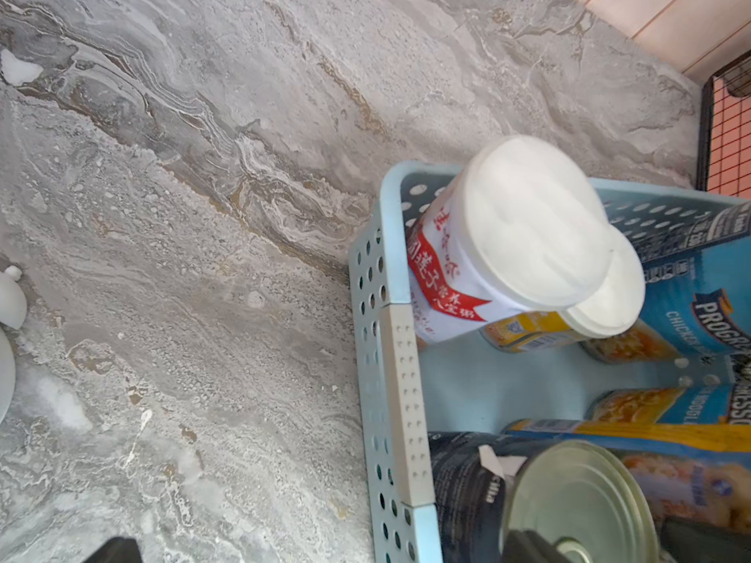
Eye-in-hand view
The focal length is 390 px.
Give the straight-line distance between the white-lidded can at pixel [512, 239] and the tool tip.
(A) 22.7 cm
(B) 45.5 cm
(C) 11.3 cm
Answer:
C
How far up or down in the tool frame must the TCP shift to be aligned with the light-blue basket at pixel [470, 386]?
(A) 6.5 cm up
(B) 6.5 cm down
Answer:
B
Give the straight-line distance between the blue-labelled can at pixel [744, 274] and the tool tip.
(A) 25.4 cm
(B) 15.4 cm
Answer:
A
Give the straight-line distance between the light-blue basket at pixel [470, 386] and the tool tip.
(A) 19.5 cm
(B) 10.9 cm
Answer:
A
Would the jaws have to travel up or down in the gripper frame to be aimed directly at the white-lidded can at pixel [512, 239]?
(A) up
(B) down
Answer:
A
